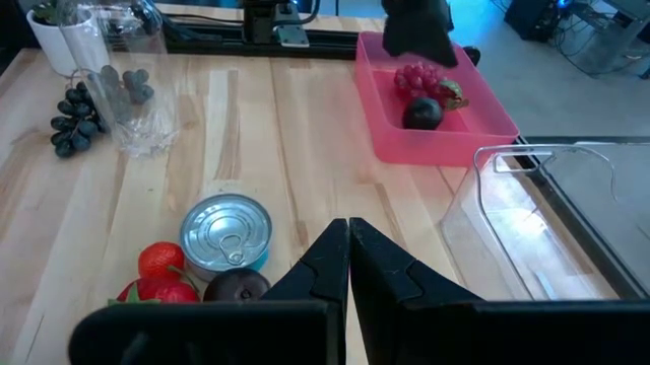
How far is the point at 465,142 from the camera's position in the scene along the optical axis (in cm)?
42.6

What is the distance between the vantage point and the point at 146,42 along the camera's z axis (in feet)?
1.049

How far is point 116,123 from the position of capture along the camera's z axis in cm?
35.9

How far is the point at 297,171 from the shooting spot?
418 mm

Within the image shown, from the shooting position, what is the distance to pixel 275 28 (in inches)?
23.69

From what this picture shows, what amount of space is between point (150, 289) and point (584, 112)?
114.24 inches

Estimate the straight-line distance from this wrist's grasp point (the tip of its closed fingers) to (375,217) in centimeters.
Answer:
28.6

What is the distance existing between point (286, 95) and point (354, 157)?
0.159 metres

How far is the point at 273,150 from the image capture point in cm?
43.6

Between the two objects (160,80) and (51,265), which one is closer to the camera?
(51,265)

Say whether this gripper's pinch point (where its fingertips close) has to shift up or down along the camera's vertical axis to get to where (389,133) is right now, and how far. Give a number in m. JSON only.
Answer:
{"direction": "up", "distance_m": 0.076}

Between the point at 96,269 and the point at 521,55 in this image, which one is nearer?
the point at 96,269

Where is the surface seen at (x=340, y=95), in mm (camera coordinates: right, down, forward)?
(28, -137, 541)

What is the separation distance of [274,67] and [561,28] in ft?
11.451

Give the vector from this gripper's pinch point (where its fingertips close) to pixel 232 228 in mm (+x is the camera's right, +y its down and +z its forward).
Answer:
(-99, 29, 210)

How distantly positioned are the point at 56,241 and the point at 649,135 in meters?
3.134

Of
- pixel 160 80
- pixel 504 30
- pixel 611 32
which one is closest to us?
pixel 160 80

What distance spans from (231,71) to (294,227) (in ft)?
1.030

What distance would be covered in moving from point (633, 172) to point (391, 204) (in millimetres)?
2305

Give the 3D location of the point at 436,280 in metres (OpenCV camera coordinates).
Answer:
(0.022, 0.020, 0.065)

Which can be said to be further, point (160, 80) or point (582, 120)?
point (582, 120)

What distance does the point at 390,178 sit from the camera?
434 millimetres

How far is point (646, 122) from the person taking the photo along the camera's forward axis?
2.333 meters

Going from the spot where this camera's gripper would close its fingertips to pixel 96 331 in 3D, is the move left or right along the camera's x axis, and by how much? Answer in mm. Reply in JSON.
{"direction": "left", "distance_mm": 35}

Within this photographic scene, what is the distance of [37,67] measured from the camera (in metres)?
0.476

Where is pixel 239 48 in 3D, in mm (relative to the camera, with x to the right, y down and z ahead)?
(-144, -225, 564)

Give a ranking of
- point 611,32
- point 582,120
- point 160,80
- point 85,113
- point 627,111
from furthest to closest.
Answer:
1. point 611,32
2. point 627,111
3. point 582,120
4. point 85,113
5. point 160,80
